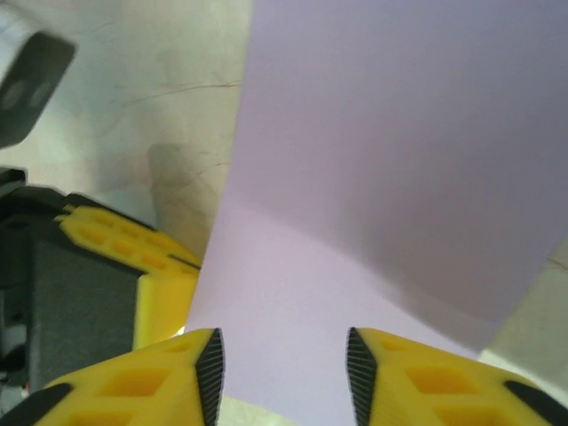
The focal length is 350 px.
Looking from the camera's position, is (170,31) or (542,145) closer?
(542,145)

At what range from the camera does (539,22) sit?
7.0 centimetres

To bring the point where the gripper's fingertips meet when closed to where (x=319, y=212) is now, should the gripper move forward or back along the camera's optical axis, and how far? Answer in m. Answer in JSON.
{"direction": "forward", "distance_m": 0.021}

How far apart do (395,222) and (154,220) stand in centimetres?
12.0

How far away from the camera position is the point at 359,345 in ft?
0.26

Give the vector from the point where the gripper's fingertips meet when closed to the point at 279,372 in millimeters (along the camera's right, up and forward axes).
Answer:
(-2, -33, 56)

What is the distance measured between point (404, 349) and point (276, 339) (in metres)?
0.08

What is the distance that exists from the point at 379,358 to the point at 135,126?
0.14 m

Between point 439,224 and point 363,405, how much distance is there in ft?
0.16

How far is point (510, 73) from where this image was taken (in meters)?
0.07

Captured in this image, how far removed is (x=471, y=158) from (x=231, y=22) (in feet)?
0.28

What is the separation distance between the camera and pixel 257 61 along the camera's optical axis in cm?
11.2

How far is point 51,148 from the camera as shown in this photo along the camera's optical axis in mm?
221

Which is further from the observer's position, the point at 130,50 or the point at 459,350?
the point at 130,50

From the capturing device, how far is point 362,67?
0.305 feet

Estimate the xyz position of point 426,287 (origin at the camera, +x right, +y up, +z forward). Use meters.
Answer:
(0.042, -0.021, 0.099)

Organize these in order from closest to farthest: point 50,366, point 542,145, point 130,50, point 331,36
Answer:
point 542,145
point 331,36
point 50,366
point 130,50

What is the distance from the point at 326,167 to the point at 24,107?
0.330 ft

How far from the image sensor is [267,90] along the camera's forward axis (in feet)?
0.37

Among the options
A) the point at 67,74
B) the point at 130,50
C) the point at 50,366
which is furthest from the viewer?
the point at 67,74

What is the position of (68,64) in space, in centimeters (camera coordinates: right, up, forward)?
(-7.5, 5.3, 12.2)

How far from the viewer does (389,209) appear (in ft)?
0.33

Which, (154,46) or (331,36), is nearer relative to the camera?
(331,36)

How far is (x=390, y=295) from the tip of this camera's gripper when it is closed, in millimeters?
37

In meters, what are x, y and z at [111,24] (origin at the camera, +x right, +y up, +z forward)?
(-0.073, 0.083, 0.150)

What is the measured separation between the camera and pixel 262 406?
0.536 feet

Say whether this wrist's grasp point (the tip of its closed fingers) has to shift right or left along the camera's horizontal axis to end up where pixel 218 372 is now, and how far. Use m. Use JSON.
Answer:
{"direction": "left", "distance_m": 0.017}
